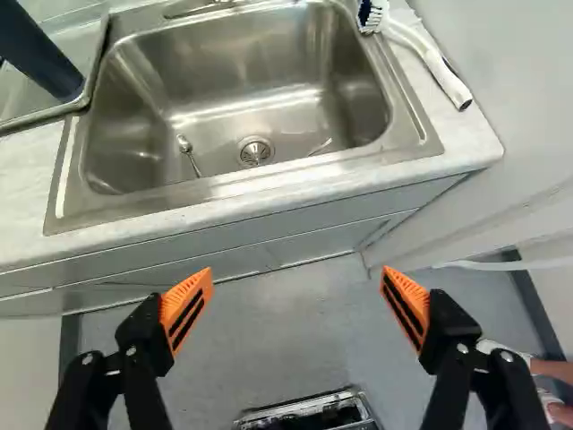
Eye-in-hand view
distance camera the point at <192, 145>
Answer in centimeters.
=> Around 60.1 cm
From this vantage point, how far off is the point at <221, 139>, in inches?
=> Around 24.0 in
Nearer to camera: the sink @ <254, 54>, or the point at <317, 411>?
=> The sink @ <254, 54>
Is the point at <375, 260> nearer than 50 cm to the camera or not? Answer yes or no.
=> No
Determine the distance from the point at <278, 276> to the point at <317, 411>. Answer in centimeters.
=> Around 60.2 cm
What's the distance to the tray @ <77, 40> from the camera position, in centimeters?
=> Around 46.6 cm
